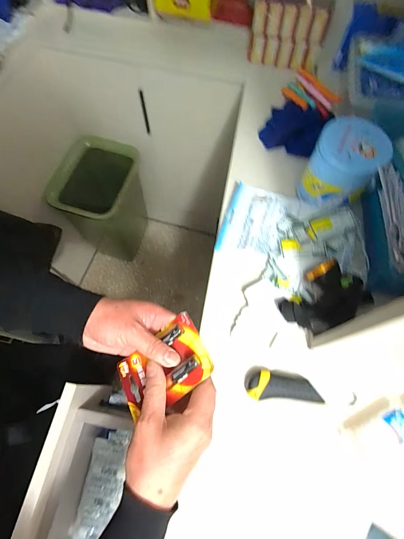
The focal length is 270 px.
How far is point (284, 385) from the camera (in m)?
0.373
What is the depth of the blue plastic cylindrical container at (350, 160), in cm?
45.7
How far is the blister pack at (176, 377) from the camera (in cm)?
32.0
